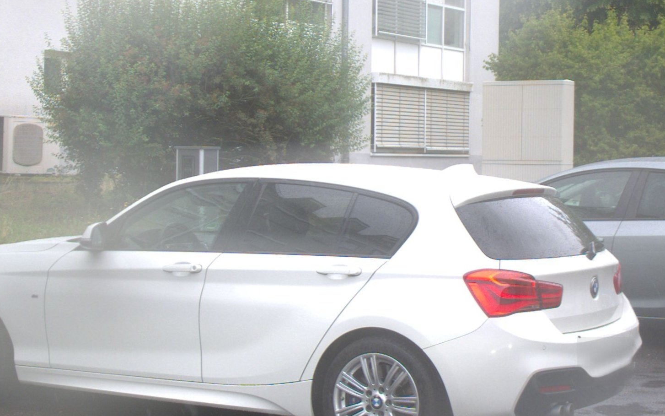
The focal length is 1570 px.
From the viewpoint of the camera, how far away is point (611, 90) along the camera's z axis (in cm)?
2668

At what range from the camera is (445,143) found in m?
30.6

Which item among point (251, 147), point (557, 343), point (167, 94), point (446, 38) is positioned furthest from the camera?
point (446, 38)

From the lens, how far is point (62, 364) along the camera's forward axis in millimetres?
8522

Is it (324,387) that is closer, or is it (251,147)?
(324,387)

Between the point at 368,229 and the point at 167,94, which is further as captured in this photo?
the point at 167,94

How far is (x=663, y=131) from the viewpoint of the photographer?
26.6m

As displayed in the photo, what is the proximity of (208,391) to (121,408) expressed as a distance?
1041 mm

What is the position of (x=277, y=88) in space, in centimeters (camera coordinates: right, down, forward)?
(-55, -119, 1567)

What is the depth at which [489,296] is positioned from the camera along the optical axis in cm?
734

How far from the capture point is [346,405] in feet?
25.0

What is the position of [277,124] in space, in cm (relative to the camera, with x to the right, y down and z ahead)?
(-56, -85, 1593)

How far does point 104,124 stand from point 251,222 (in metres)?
7.63

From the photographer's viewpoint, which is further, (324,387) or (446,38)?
(446,38)

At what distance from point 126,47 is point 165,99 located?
66 cm

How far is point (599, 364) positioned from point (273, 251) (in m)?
1.69

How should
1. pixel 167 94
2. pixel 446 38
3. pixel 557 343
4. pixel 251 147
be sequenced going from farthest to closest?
1. pixel 446 38
2. pixel 251 147
3. pixel 167 94
4. pixel 557 343

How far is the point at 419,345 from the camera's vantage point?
7391 millimetres

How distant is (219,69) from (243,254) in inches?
296

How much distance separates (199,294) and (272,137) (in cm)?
768

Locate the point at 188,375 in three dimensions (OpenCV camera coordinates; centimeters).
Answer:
(-75, 87, 813)

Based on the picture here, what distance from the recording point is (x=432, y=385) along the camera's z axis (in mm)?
7397

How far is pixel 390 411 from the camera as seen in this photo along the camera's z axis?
747cm
